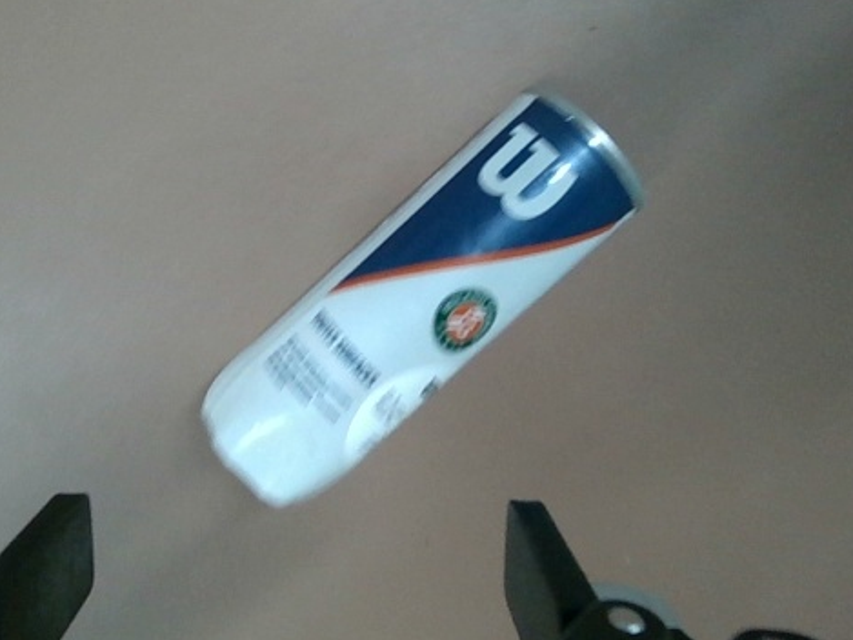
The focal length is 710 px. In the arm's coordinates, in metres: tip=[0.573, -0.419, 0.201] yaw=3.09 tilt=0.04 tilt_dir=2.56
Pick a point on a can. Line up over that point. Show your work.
Can: pixel (542, 184)
Where the gripper would land: (309, 385)
Gap right in the image: about 0.097 m
Gap up in the image: about 0.083 m
Image right, in the arm's axes = (cos(yaw), sin(yaw)) = (cos(3.09), sin(3.09)) = (-0.999, 0.052)
Image up, in the arm's axes = (-sin(yaw), cos(yaw)) = (-0.052, -0.999)
Move = gap right * image right + gap up * image up = 0.097 * (-0.999, 0.052) + 0.083 * (-0.052, -0.999) = (-0.101, -0.078) m
New position = tip + move = (0.573, -0.419) + (-0.101, -0.078) = (0.472, -0.497) m
Distance to move = sqrt((-0.101)^2 + (-0.078)^2) = 0.128 m
Lined up before the move (within 0.02 m)? 0.128 >= 0.02, so no
